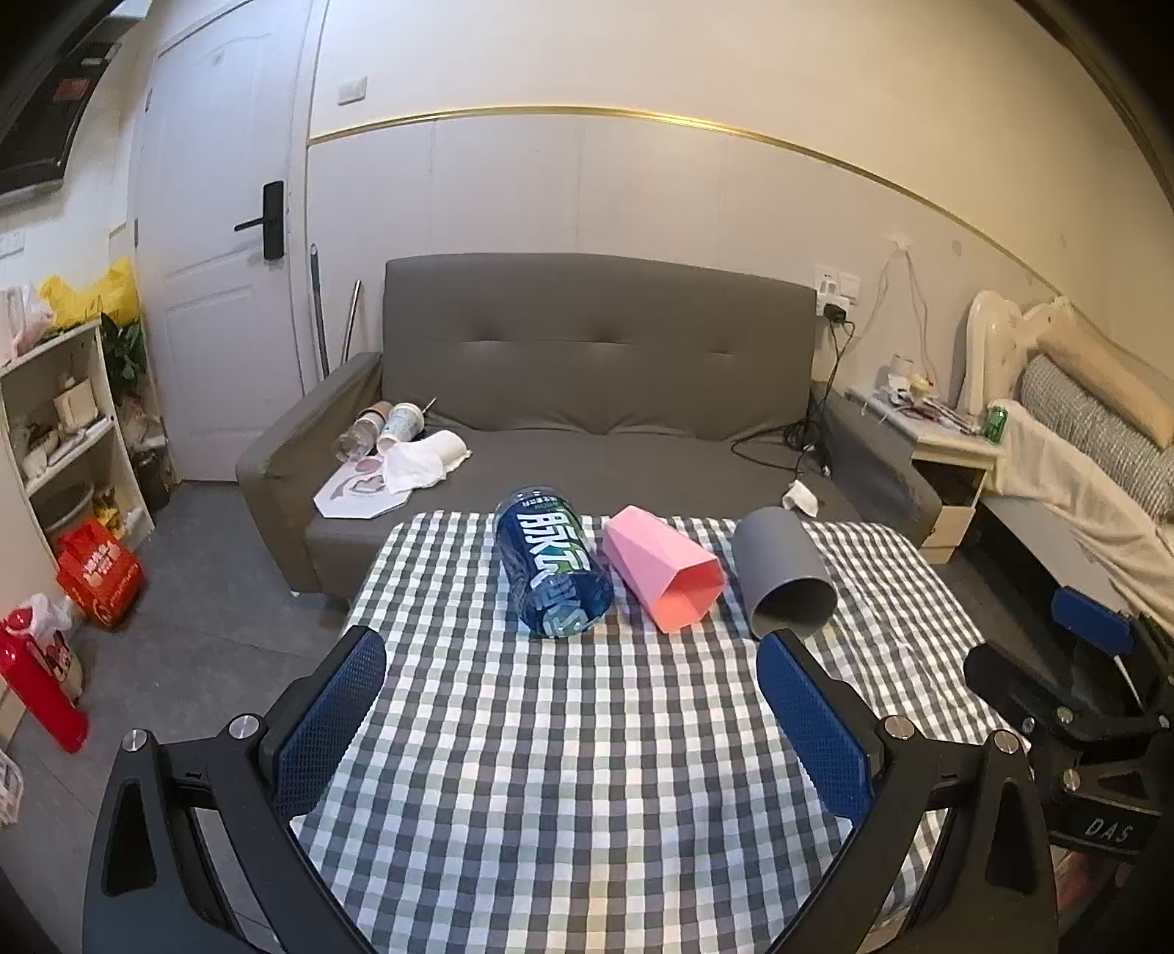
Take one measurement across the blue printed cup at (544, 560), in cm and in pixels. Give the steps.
Physical span ≈ 12.0 cm
Edges: (511, 494), (581, 631)
Span in pixels = √((581 − 511)² + (631 − 494)²) = 154 px
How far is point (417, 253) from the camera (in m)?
1.055
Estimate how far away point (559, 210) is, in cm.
100.4
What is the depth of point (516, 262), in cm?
99.8
